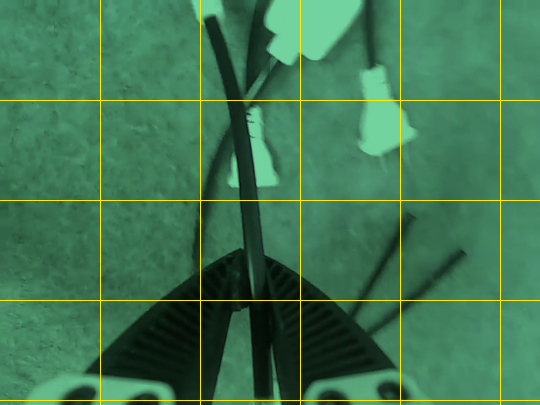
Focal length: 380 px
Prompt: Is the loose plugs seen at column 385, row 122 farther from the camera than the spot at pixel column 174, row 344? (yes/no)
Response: Yes

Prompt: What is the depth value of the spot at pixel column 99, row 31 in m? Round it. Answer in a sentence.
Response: The spot at pixel column 99, row 31 appears at a camera distance of 0.17 metres.

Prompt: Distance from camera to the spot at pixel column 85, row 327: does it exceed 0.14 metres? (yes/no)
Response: Yes

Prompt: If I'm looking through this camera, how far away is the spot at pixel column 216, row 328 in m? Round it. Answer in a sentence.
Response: The spot at pixel column 216, row 328 appears at a camera distance of 0.10 metres.

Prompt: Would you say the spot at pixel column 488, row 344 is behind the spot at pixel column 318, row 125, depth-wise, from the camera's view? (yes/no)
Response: Yes

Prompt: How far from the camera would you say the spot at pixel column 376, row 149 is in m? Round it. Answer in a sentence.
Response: The spot at pixel column 376, row 149 sits 0.20 metres from the camera.

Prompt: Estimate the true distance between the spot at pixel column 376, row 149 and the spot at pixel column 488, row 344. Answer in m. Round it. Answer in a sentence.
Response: Going straight from the spot at pixel column 376, row 149 to the spot at pixel column 488, row 344 covers 0.17 metres.

